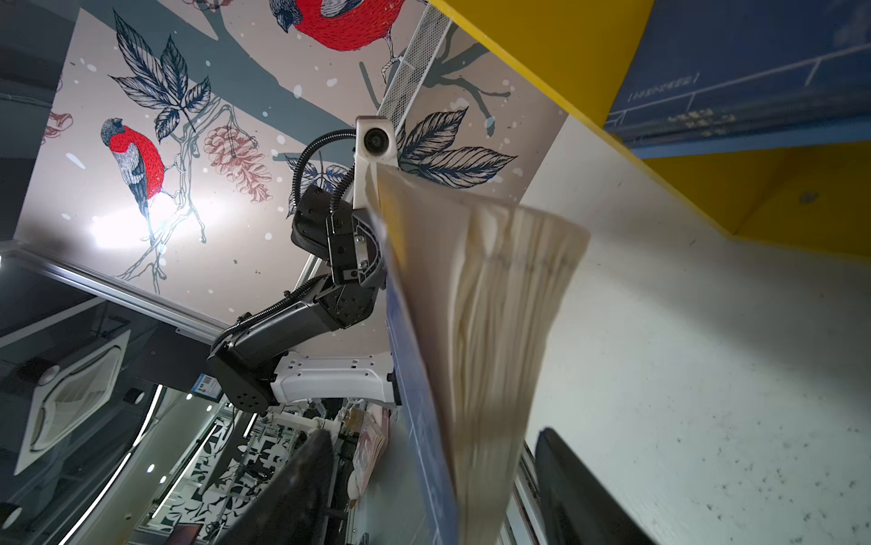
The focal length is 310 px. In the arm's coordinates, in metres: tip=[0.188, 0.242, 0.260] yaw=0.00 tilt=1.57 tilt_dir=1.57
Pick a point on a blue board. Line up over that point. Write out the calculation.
Blue board: at (739, 66)
Spot straight below the gripper: below the image
Error right in the image ≈ 0.163 m
Error up in the image ≈ 0.103 m
Image right, in the arm's axes = (cos(yaw), sin(yaw)) = (cos(0.00), sin(0.00)) = (1.000, 0.000)
Image up, in the arm's axes = (-sin(yaw), cos(yaw)) = (0.000, 1.000)
Move = error right * image right + error up * image up = 0.163 * (1.000, 0.000) + 0.103 * (0.000, 1.000) = (0.163, 0.103) m
Goal = tip + move = (0.188, 0.242) + (0.163, 0.103) = (0.351, 0.345) m
Distance to move = sqrt(0.163^2 + 0.103^2) = 0.193 m
Lined up before the move (within 0.02 m)? 0.193 >= 0.02, so no
